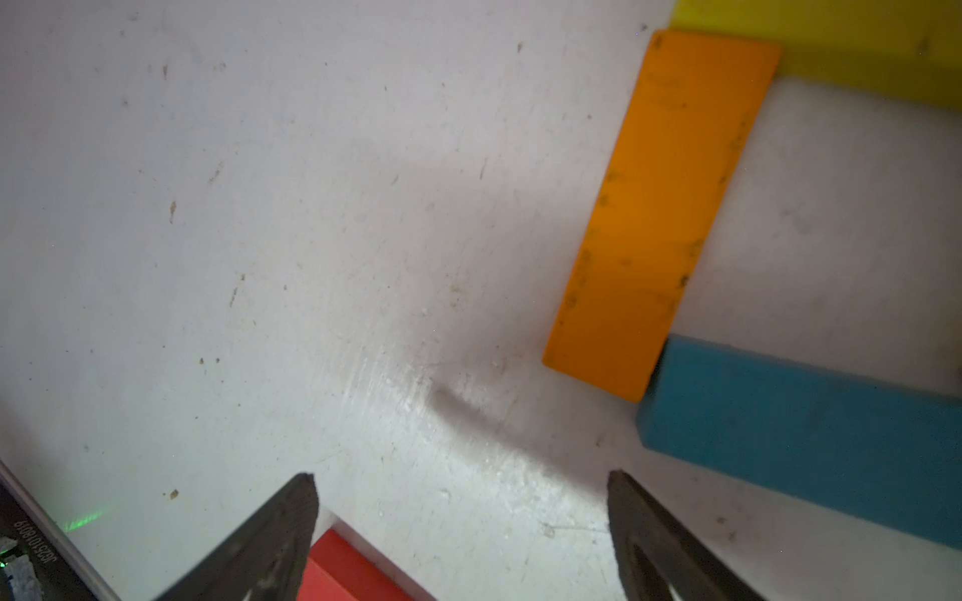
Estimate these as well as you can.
Prompt: how much to move the arm left or right and up or down so it lines up with the teal bar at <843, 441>
(Unit: millimeters)
Response: right by 89 / up by 23

Prompt: Relative to the gripper, how far over to the left or right is the orange block at <706, 76>, in millimeters?
Response: right by 58

Prompt: Vertically, in the gripper's view, how far is the orange block at <706, 76> from the jaws' center line, in millimeters?
Response: up by 97

Prompt: How far ahead, along the approach direction, is the orange block at <706, 76> from the gripper fingers, in millimeters? Leave out the unit.
Response: 36

